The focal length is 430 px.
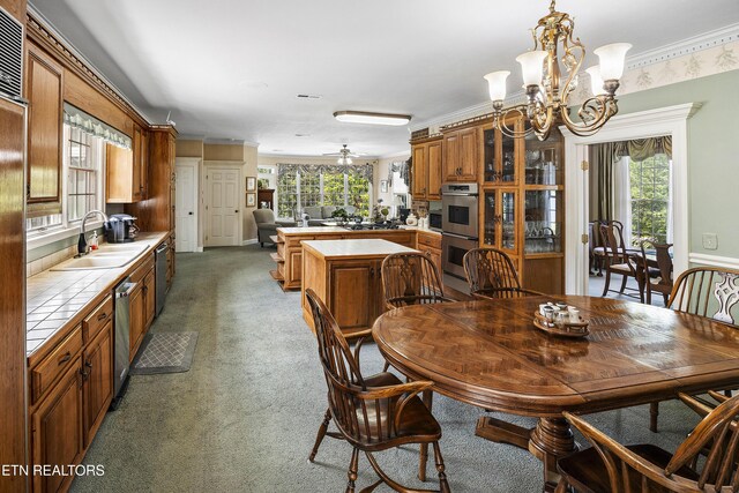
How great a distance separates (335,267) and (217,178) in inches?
300

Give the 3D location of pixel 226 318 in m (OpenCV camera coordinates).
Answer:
(-1.56, 0.78, 4.67)

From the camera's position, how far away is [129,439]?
2.31 meters

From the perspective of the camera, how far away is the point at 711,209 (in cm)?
320

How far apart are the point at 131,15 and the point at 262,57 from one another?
1148 millimetres

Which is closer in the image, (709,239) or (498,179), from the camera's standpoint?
(709,239)

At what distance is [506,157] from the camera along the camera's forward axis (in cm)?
449

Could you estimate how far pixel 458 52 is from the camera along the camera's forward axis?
3688mm

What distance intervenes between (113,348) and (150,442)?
0.62 m

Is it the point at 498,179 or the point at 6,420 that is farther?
the point at 498,179

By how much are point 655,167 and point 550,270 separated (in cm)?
443

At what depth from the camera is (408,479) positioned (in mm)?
1984

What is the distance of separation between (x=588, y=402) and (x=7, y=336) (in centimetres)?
176

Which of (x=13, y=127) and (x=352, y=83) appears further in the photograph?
(x=352, y=83)

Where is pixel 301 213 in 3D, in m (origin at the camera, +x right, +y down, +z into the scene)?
(-2.01, -1.00, 12.71)

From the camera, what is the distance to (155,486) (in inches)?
76.0

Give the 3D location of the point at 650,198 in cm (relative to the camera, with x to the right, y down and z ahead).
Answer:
(484, -83, 736)

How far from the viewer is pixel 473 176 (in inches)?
194

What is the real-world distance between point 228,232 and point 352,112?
571 centimetres

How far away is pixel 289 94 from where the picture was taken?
17.3 feet

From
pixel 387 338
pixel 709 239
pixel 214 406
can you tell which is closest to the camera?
pixel 387 338

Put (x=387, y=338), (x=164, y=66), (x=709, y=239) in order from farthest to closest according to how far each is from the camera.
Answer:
1. (x=164, y=66)
2. (x=709, y=239)
3. (x=387, y=338)

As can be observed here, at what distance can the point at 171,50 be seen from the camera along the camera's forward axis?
145 inches
